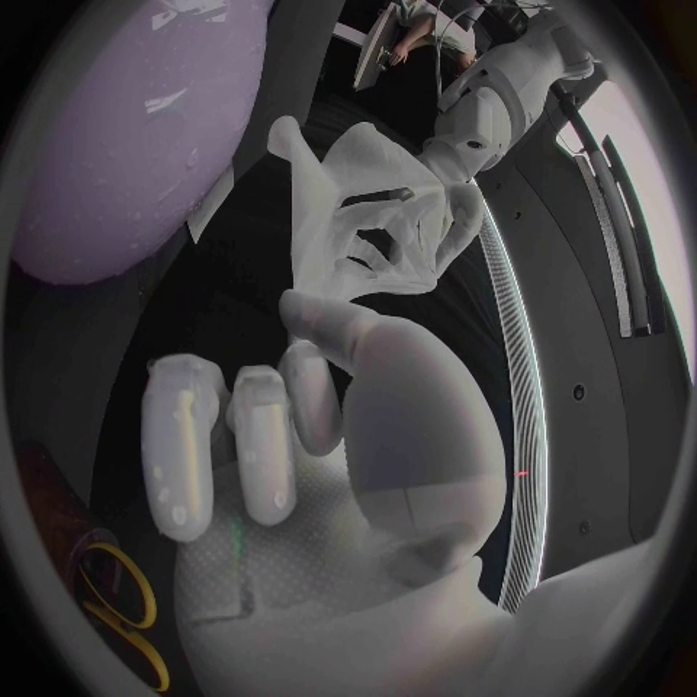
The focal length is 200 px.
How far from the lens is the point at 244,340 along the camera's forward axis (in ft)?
1.716

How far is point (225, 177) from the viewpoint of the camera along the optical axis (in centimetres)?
25.2

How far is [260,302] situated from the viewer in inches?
22.56

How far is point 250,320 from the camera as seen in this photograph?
545 mm

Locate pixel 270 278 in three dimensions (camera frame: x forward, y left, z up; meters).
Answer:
(0.608, 0.243, 0.186)

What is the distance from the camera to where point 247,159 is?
0.289m

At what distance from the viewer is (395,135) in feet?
4.890

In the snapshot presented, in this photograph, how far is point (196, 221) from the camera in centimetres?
22.8

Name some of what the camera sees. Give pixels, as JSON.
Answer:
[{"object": "scissors", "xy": [124, 610]}]

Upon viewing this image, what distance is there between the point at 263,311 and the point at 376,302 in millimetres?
389

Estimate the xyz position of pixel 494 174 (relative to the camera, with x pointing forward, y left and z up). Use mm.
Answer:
(1457, -1674, 1539)

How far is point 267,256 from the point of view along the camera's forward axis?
622 mm
